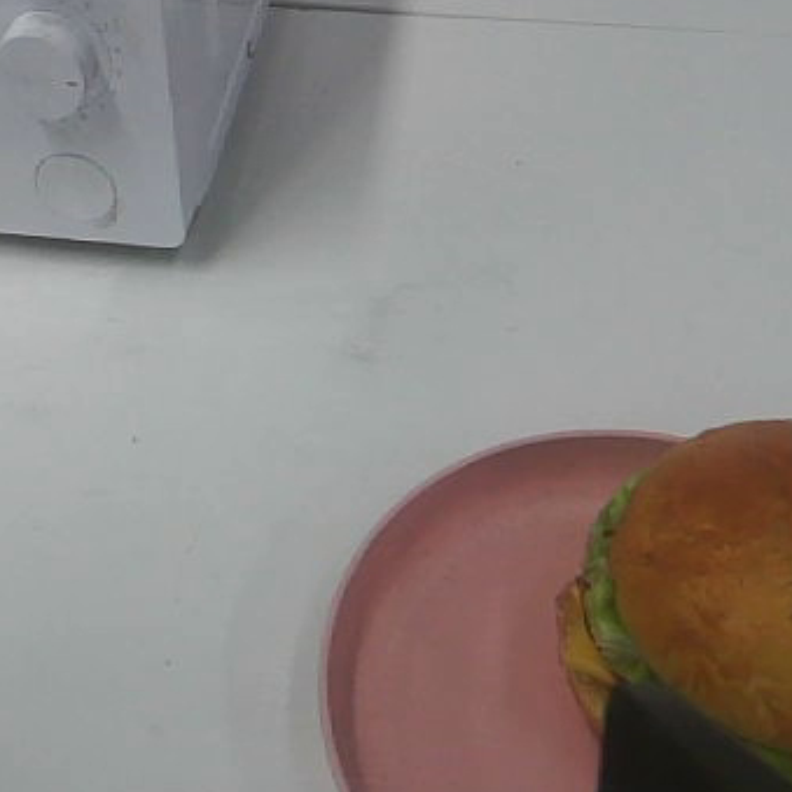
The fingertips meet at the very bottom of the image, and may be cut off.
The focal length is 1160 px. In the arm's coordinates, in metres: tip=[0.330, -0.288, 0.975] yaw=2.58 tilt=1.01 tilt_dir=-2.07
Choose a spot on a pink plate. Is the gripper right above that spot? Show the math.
Pink plate: pixel (463, 741)
Going straight down, the gripper lands: below the image
Offset right in the image ≈ 0.045 m
Offset up in the image ≈ 0.105 m
Image right, in the arm's axes = (cos(yaw), sin(yaw)) = (cos(2.58), sin(2.58)) = (-0.846, 0.533)
Image up, in the arm's axes = (-sin(yaw), cos(yaw)) = (-0.533, -0.846)
Move = offset right × image right + offset up × image up = 0.045 × (-0.846, 0.533) + 0.105 × (-0.533, -0.846) = (-0.094, -0.065) m
Goal = tip + move = (0.330, -0.288) + (-0.094, -0.065) = (0.236, -0.353) m
Length of the move = √((-0.094)² + (-0.065)²) = 0.114 m
Lined up (within 0.02 m)? 0.114 ≥ 0.02, so no
